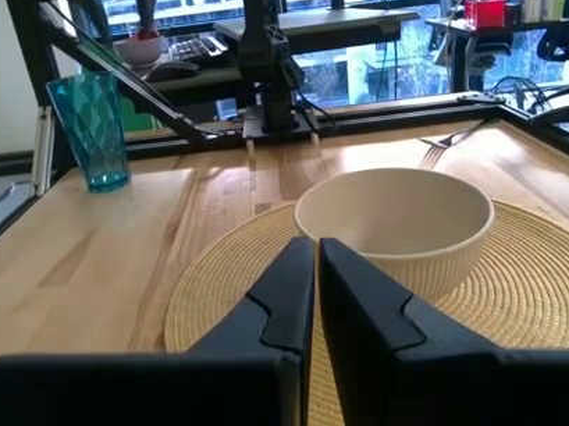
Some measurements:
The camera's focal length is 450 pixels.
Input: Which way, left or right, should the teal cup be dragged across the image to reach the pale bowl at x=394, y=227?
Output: right
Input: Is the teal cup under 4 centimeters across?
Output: no
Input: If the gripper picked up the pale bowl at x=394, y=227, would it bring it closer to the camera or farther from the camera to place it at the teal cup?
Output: farther
